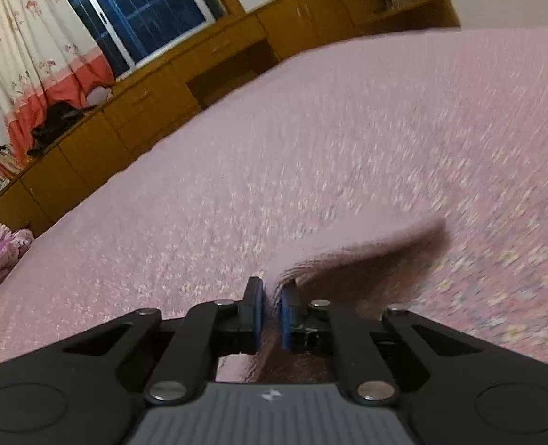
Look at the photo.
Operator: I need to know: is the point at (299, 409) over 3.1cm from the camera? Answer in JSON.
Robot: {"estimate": true}
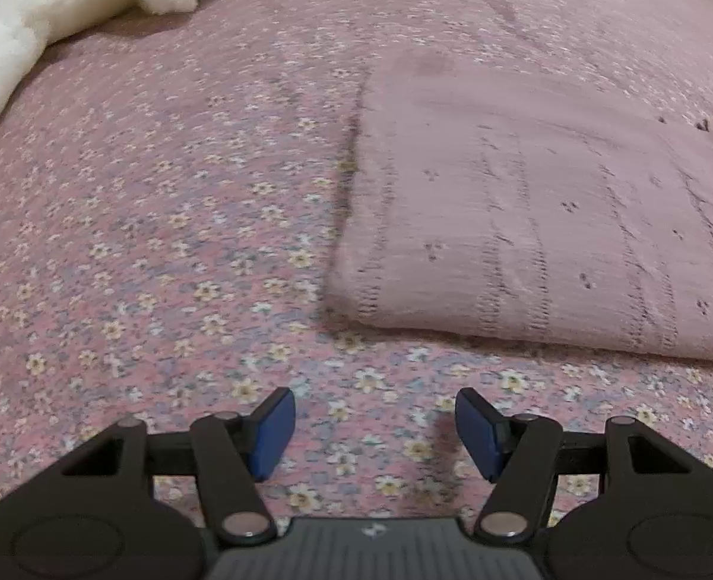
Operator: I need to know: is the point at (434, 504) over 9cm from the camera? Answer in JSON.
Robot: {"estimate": true}
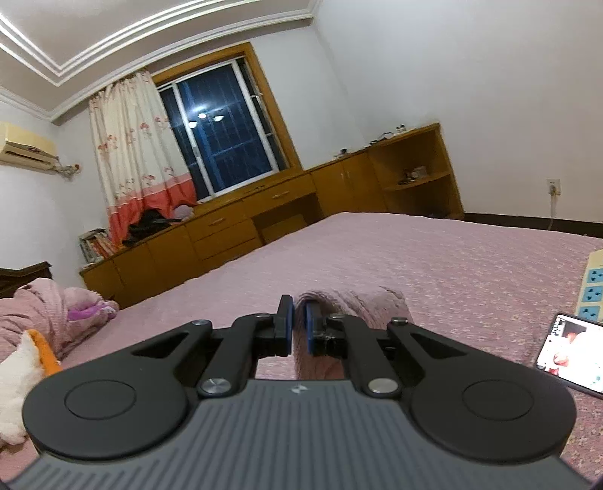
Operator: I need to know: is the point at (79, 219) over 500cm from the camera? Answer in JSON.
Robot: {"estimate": false}
